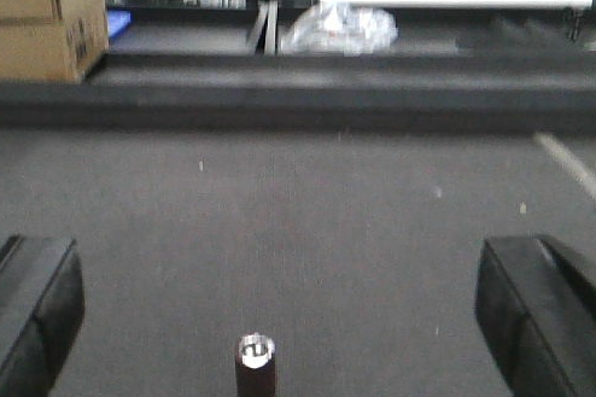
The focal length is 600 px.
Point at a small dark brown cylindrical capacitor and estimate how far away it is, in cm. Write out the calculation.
Position in the image: (255, 351)
Edges: (235, 368), (275, 368)
Span in pixels = 275 - 235 = 40 px
Actual span ≈ 2.9 cm
Distance = focal length · actual span / span in pixels = 600 · 2.9 / 40 = 43.5 cm
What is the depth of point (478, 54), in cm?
109.9
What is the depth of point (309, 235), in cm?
64.5
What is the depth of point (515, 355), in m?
0.09
